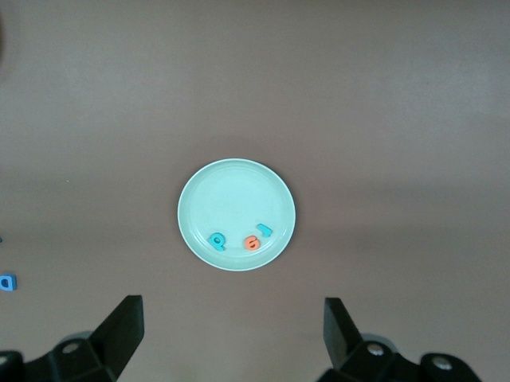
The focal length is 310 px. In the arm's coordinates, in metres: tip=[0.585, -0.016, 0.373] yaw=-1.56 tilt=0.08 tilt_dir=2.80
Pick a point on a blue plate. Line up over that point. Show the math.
Blue plate: at (236, 210)
Spot straight below the gripper: (254, 185)
Error right in the image: about -0.032 m
Error up in the image: about -0.044 m
Image right, in the arm's axes = (cos(yaw), sin(yaw)) = (cos(-1.56), sin(-1.56)) = (0.011, -1.000)
Image up, in the arm's axes = (-sin(yaw), cos(yaw)) = (1.000, 0.011)
Move = error right * image right + error up * image up = -0.032 * (0.011, -1.000) + (-0.044) * (1.000, 0.011) = (-0.044, 0.032) m
Goal = tip + move = (0.585, -0.016) + (-0.044, 0.032) = (0.541, 0.016) m
Length of the move = sqrt((-0.044)^2 + 0.032^2) = 0.054 m
Already lined up (within 0.02 m)? 0.054 >= 0.02, so no
